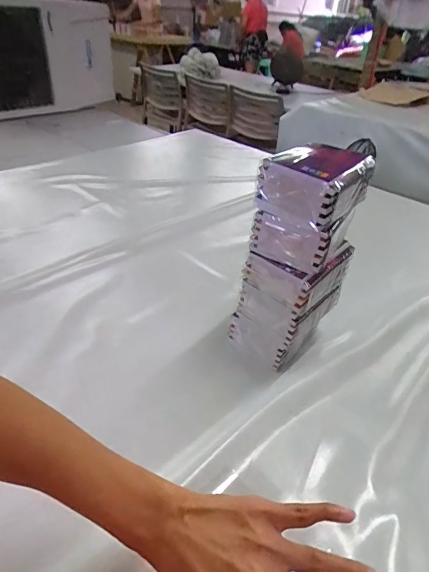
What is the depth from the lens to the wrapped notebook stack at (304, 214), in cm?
47.9
